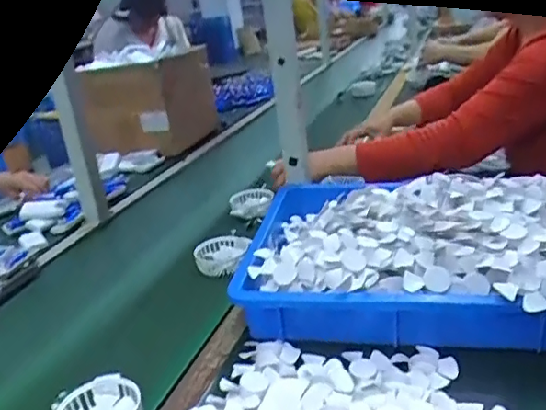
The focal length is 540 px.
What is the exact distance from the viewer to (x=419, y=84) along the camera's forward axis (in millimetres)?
1885

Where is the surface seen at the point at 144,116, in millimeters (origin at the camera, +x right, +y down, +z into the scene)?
(-341, -236, 1448)

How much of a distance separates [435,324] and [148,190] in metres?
0.83

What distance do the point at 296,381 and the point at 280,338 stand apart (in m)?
0.09

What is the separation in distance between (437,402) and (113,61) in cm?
125.1

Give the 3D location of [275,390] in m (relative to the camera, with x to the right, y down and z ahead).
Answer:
(0.002, 0.199, 0.585)

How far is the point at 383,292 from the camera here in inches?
25.38

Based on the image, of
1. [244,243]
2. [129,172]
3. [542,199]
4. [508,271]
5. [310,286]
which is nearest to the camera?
[508,271]

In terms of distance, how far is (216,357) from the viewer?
2.261 feet

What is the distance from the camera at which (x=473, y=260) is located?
2.121ft

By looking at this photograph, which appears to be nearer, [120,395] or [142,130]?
[120,395]

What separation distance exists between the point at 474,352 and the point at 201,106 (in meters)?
1.15

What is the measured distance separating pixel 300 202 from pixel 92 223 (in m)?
0.43

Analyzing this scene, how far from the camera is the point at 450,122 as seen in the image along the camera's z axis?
103.8 centimetres

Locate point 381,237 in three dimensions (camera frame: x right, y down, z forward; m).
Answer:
(0.148, 0.044, 0.741)

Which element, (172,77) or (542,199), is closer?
(542,199)

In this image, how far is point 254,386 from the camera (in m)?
0.59

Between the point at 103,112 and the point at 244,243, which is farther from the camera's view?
the point at 103,112

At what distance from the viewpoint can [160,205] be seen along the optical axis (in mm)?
1345

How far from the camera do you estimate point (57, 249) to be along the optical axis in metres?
1.04

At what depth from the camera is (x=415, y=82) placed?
1.88 m

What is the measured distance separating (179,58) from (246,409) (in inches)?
42.41

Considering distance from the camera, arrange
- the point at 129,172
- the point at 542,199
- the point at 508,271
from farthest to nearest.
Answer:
the point at 129,172 → the point at 542,199 → the point at 508,271
